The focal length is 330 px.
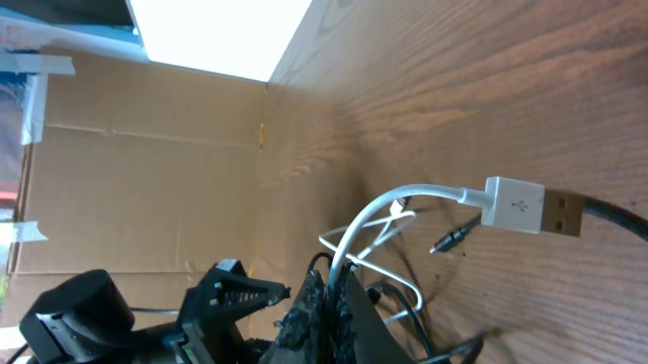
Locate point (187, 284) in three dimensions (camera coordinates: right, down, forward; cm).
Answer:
(-37.7, 29.4, 92.4)

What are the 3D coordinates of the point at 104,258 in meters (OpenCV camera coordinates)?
(-0.574, 0.206, 0.865)

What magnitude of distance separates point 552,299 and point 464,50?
0.561 feet

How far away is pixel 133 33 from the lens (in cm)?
88.1

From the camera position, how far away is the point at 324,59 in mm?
533

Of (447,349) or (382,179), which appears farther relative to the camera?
(382,179)

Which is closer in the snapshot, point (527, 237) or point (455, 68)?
point (527, 237)

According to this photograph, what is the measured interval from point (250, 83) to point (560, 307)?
1000 mm

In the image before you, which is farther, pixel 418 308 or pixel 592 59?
pixel 418 308

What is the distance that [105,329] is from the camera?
0.289m

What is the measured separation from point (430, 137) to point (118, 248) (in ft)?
2.976

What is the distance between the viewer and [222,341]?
316 mm

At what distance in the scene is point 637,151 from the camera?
13.6 centimetres

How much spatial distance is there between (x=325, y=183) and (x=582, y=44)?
0.349 m

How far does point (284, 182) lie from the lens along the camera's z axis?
2.364ft

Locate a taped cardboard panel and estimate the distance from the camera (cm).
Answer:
[142,162], 91.1 cm

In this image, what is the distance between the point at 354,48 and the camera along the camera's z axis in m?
0.421

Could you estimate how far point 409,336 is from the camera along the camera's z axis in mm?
266

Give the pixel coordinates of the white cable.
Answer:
(406,192)
